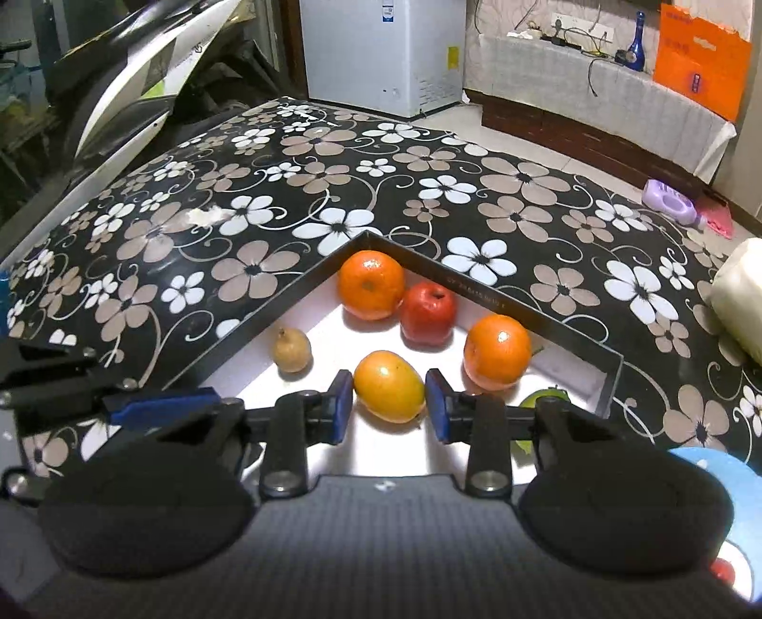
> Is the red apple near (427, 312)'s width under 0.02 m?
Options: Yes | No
No
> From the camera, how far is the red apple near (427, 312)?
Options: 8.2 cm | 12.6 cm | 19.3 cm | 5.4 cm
19.3 cm
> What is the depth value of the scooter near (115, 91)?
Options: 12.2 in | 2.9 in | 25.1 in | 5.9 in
25.1 in
